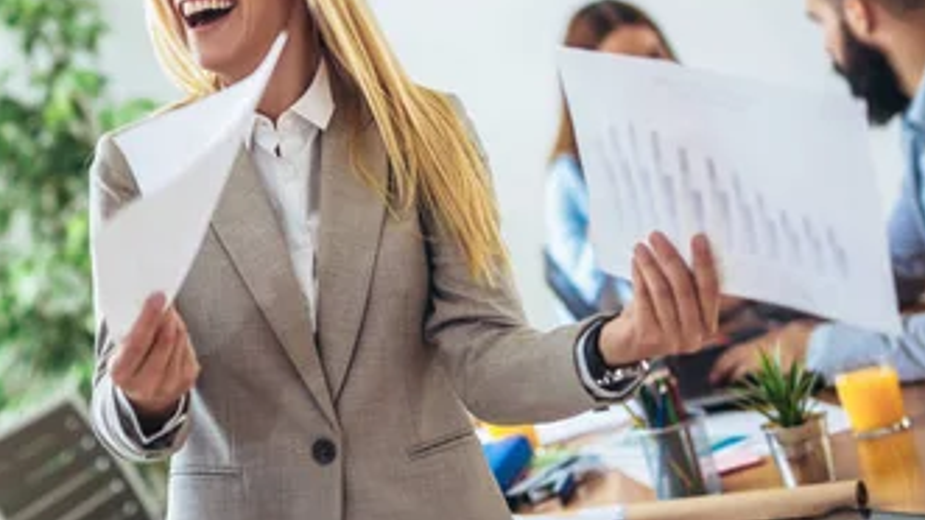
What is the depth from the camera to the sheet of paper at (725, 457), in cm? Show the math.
Opposite edges: (586, 454), (844, 412)
Physical size parallel to the image plane: about 37.3 cm
Apparent size = sqrt((844 - 586)^2 + (454 - 412)^2) = 261 px
Focal length: about 1820 px
Distance = focal length * physical size / apparent size = 1820 * 37.3 / 261 = 260.1 cm
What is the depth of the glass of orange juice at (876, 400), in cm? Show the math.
Opposite edges: (865, 367), (880, 434)
Physical size parallel to the image plane: about 9.3 cm
Apparent size = sqrt((880 - 865)^2 + (434 - 367)^2) = 69 px
Distance = focal length * physical size / apparent size = 1820 * 9.3 / 69 = 245.3 cm
